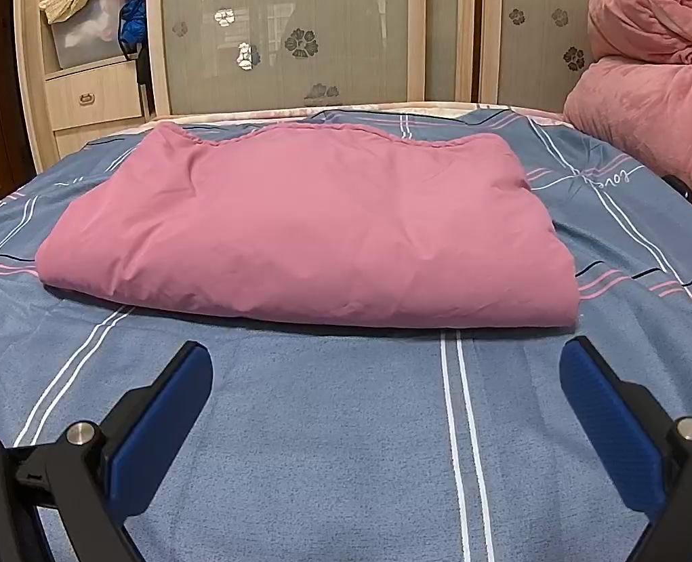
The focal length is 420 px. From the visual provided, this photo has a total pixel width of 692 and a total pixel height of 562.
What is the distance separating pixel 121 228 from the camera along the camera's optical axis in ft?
1.163

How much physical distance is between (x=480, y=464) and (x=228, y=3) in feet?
4.064

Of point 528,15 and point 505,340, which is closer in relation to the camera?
point 505,340

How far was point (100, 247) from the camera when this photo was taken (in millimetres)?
339

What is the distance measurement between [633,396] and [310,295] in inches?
9.87

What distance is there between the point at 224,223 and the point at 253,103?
95.5 cm

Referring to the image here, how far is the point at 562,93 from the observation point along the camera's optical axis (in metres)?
1.103

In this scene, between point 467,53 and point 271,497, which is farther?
point 467,53

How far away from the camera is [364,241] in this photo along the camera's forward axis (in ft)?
1.048

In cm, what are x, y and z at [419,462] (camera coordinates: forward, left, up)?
(22.8, -4.1, -10.8)

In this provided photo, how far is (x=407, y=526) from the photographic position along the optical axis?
193 mm

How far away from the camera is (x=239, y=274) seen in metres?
0.319

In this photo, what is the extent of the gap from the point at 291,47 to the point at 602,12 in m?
0.847

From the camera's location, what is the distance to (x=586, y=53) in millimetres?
1014

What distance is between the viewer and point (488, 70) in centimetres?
107.2

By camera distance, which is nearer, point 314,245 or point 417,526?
point 417,526

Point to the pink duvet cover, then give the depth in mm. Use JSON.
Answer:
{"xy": [314, 230], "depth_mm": 326}

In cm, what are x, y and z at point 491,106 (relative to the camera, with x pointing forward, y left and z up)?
(107.8, -41.7, 50.2)
